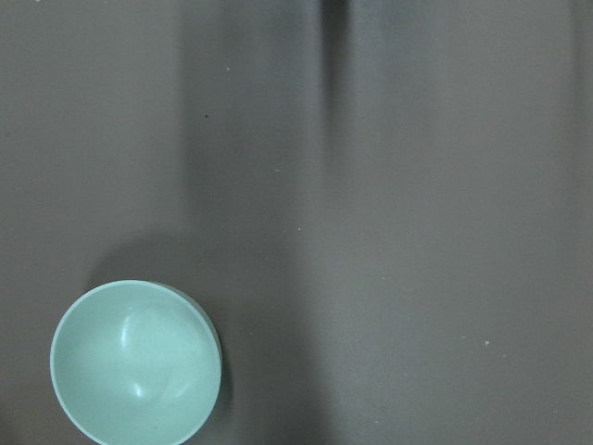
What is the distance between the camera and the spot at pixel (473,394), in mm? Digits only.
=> 356
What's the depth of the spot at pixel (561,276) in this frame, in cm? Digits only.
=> 34.7
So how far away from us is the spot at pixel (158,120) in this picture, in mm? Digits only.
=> 369
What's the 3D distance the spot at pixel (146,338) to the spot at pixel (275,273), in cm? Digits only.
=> 12.5
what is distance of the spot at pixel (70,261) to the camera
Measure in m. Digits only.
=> 0.381
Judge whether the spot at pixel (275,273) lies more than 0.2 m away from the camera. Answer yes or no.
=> Yes.
